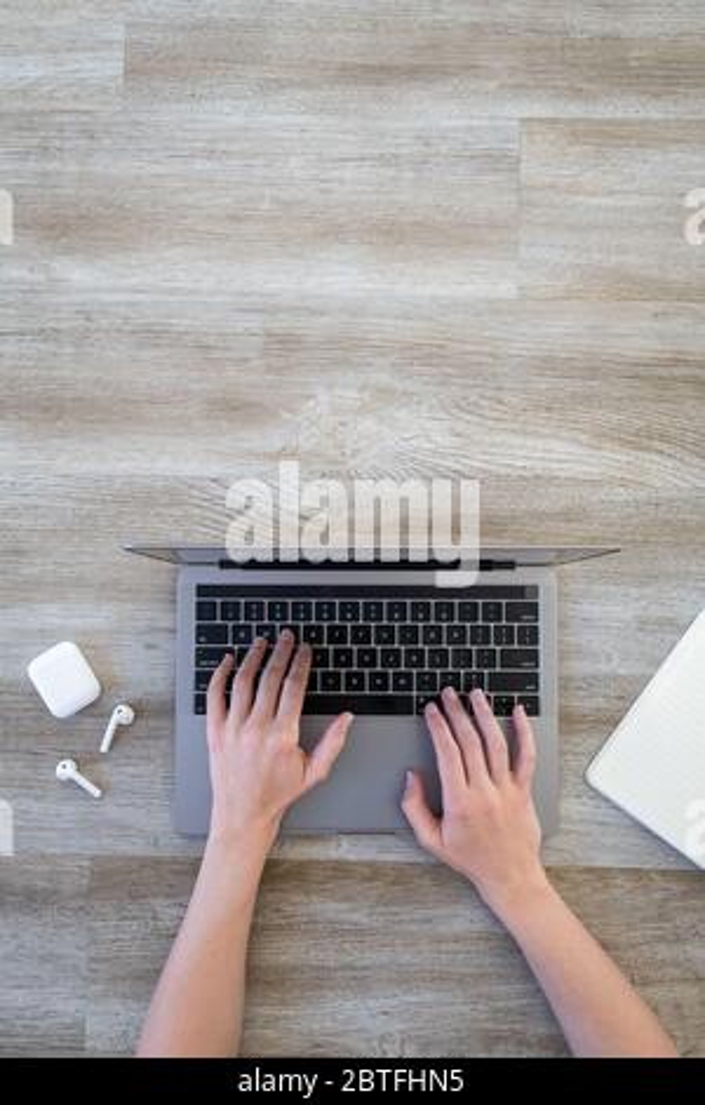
Input: What's the end-to-end length of the laptop keyboard, in feet?
Output: Around 0.9 feet, longest side.
Input: What's the end-to-end length of the silver laptop at (372, 664), in feet?
Output: Around 1.0 feet, longest side.
Input: What's the end-to-end length of the black keyboard key at (360, 704), in feet?
Output: Around 0.3 feet, longest side.
Input: What's the end-to-end length of the laptop hinge, in feet?
Output: Around 0.8 feet, longest side.
